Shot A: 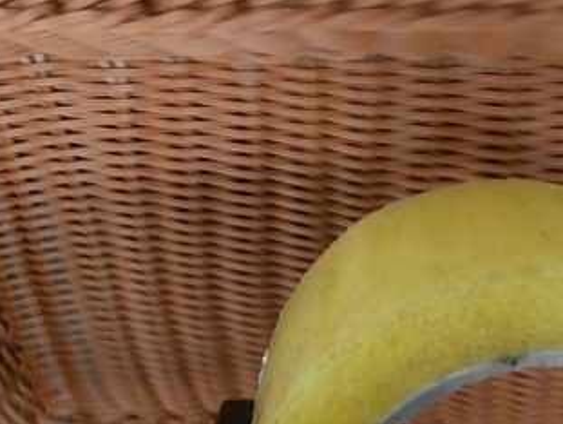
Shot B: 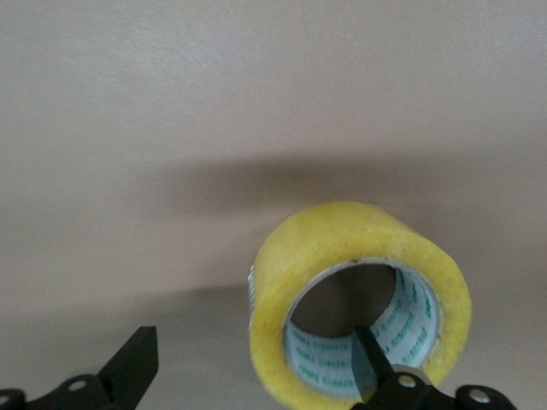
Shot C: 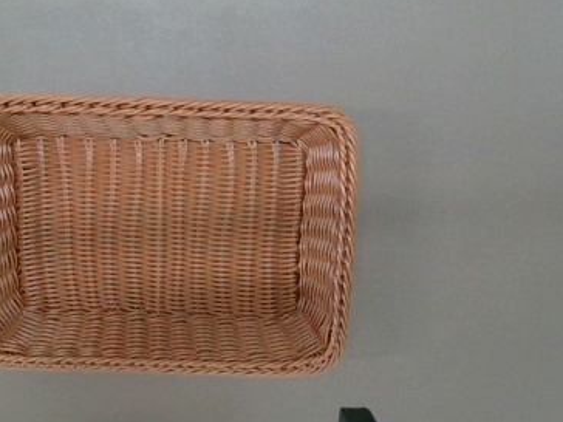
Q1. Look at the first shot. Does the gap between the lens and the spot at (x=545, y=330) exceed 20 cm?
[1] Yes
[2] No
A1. [2]

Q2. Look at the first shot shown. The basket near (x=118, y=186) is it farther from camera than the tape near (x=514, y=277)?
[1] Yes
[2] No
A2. [1]

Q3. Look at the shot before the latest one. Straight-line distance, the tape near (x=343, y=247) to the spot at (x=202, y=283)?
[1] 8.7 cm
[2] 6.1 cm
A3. [1]

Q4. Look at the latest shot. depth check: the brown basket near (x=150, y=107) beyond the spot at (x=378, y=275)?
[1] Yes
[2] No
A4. [2]

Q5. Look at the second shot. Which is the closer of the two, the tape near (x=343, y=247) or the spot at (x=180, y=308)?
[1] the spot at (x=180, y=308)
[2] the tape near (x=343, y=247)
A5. [2]

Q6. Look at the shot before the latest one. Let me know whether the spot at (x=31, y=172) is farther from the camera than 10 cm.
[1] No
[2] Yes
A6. [2]

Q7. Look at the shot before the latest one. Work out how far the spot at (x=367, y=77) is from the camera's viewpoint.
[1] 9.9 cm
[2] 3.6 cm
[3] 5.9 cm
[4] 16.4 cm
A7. [4]

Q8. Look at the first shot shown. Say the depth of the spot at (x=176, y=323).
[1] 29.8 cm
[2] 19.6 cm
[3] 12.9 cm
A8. [1]

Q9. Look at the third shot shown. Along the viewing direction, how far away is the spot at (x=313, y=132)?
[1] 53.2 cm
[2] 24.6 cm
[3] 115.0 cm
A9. [1]

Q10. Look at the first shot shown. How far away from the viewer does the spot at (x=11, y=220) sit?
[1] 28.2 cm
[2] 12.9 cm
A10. [1]

